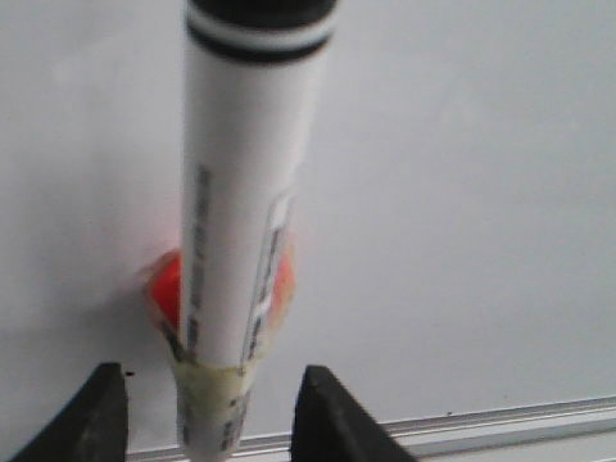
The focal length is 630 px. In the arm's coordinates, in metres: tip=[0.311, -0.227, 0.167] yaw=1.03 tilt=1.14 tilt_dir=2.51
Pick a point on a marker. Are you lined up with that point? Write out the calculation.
Marker: pixel (241, 204)
Going straight down, the gripper lands at: (214, 409)
Gap right in the image ≈ -0.010 m (measured in the arm's xy plane; from this camera angle, the point appears right of the landing spot)
Gap up in the image ≈ -0.003 m
Image right, in the arm's axes = (cos(yaw), sin(yaw)) = (cos(1.03), sin(1.03)) = (0.515, 0.857)
Image up, in the arm's axes = (-sin(yaw), cos(yaw)) = (-0.857, 0.515)
Move = gap right × image right + gap up × image up = -0.010 × (0.515, 0.857) + (-0.003) × (-0.857, 0.515) = (-0.003, -0.010) m
Target = tip + move = (0.311, -0.227) + (-0.003, -0.010) = (0.308, -0.237) m
Distance to move = √((-0.003)² + (-0.010)²) = 0.010 m
Lined up (within 0.02 m)? 0.010 < 0.02, so yes
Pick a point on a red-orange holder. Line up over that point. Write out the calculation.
Red-orange holder: pixel (162, 291)
Going straight down, the gripper lands at: (214, 409)
Gap right in the image ≈ -0.012 m
Gap up in the image ≈ 0.018 m
Image right, in the arm's axes = (cos(yaw), sin(yaw)) = (cos(1.03), sin(1.03)) = (0.515, 0.857)
Image up, in the arm's axes = (-sin(yaw), cos(yaw)) = (-0.857, 0.515)
Move = gap right × image right + gap up × image up = -0.012 × (0.515, 0.857) + 0.018 × (-0.857, 0.515) = (-0.022, -0.001) m
Target = tip + move = (0.311, -0.227) + (-0.022, -0.001) = (0.289, -0.228) m
Distance to move = √((-0.022)² + (-0.001)²) = 0.022 m
Lined up to begin with (within 0.02 m)? 0.022 ≥ 0.02, so no
